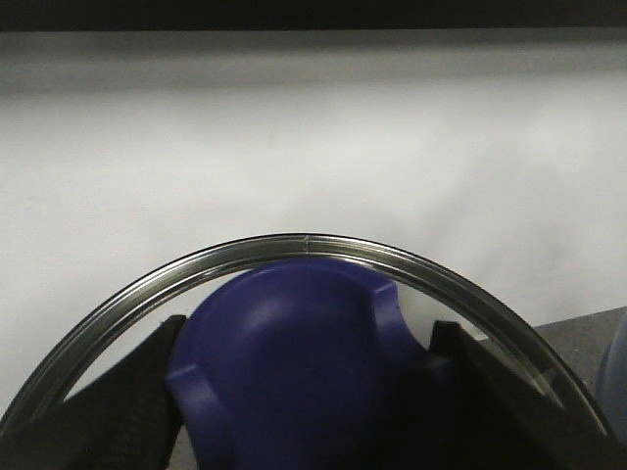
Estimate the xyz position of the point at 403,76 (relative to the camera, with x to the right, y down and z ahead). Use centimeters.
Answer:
(5.3, -8.3, 28.8)

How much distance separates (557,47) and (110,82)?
269mm

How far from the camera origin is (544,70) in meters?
0.32

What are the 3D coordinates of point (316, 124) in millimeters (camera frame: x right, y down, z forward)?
(2, -54, 287)

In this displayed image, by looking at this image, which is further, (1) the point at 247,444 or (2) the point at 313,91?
(2) the point at 313,91

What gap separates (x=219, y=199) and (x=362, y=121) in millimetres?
99

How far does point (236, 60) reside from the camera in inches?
9.86

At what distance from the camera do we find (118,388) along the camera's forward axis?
0.08m

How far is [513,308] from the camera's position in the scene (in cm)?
45.8

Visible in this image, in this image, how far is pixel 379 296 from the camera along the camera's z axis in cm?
10.1

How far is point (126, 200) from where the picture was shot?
0.27m

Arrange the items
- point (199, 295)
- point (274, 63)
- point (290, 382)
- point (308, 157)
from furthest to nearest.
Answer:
point (199, 295), point (308, 157), point (274, 63), point (290, 382)

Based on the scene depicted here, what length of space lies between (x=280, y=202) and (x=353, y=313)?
211 mm

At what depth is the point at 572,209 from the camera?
0.40 metres

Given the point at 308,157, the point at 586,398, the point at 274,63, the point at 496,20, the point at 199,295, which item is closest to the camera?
the point at 586,398

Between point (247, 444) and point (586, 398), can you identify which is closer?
point (247, 444)

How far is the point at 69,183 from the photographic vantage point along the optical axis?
0.845 feet

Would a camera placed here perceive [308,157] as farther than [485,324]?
Yes

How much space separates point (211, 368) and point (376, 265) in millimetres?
91

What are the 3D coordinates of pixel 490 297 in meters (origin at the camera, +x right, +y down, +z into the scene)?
(0.061, 0.028, 0.168)

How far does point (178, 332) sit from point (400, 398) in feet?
0.15

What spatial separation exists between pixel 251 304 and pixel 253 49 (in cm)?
18.1

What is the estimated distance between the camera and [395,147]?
314 millimetres
